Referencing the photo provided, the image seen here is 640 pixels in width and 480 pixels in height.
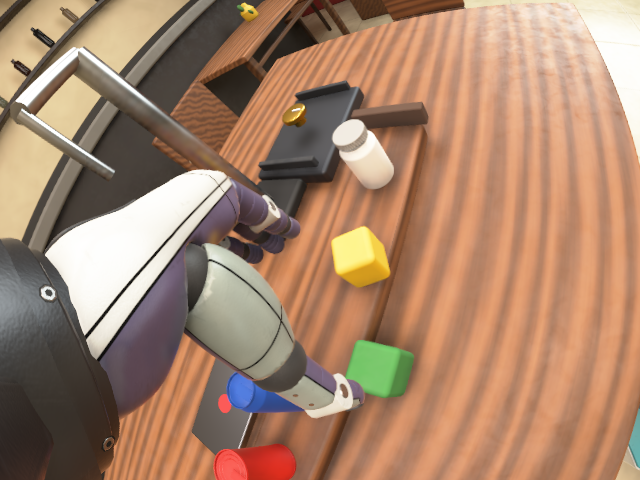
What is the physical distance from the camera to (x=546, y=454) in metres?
0.225

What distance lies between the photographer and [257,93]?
1022 mm

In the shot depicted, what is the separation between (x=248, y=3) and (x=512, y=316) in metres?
2.966

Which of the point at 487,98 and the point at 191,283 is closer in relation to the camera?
the point at 191,283

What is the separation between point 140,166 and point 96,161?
170.0 cm

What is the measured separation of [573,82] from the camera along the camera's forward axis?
1.255 ft

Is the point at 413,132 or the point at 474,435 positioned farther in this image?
the point at 413,132

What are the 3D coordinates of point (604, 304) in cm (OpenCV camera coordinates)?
(35.8, 8.1, 25.8)

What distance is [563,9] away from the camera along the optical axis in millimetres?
444

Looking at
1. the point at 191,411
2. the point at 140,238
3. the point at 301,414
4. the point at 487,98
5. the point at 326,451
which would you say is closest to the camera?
the point at 140,238

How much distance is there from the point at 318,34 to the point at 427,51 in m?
2.971

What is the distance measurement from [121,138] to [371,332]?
1.906 m

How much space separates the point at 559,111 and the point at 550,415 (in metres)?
0.479

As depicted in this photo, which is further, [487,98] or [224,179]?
[487,98]

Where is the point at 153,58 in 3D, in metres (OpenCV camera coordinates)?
(-1.092, -1.191, 1.543)

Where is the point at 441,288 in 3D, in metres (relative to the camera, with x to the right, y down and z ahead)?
(0.169, 0.068, 0.399)

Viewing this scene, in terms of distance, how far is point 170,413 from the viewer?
1.891 feet

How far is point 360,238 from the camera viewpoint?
37.6 centimetres

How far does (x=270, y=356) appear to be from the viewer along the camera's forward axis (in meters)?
0.089

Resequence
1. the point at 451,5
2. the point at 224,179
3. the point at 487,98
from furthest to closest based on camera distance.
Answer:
1. the point at 451,5
2. the point at 487,98
3. the point at 224,179

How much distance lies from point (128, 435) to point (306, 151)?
92.0 centimetres

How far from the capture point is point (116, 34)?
1.999m

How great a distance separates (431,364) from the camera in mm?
361
